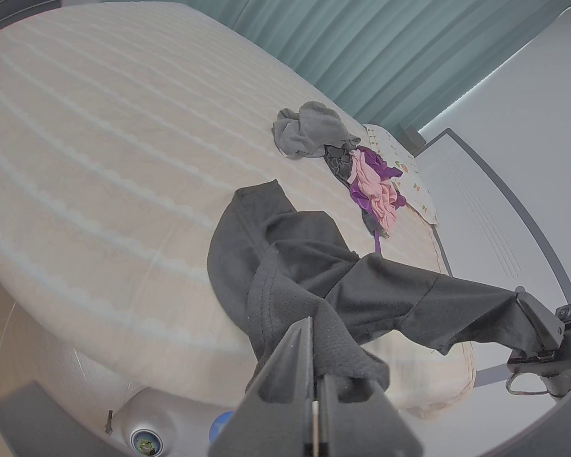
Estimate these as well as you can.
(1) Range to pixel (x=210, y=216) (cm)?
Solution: 28.9 cm
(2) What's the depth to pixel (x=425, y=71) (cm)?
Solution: 104.7 cm
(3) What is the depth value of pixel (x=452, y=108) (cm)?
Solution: 110.6 cm
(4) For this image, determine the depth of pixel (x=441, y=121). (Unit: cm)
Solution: 118.7 cm
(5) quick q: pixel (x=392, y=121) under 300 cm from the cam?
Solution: Yes
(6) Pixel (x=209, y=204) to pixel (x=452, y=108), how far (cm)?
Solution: 187.5 cm
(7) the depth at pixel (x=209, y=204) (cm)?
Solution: 29.9 cm
